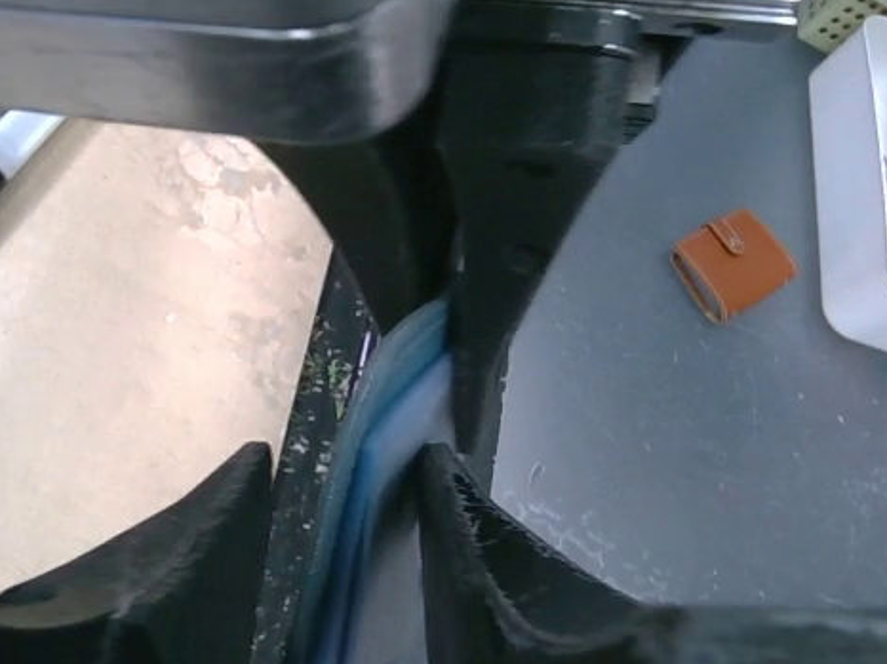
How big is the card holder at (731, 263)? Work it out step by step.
Physical size ≈ 8.1 cm
Edges: (706, 223), (758, 301)
Apparent size = sqrt((758 - 706)^2 + (301 - 223)^2) = 94 px
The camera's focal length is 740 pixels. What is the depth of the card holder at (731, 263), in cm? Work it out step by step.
Distance from the camera = focal length * physical size / apparent size = 740 * 8.1 / 94 = 63.8 cm
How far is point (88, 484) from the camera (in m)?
0.46
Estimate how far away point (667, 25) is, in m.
0.09
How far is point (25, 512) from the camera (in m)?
0.44
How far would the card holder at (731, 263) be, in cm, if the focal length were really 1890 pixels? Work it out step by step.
Distance from the camera = focal length * physical size / apparent size = 1890 * 8.1 / 94 = 162.9 cm
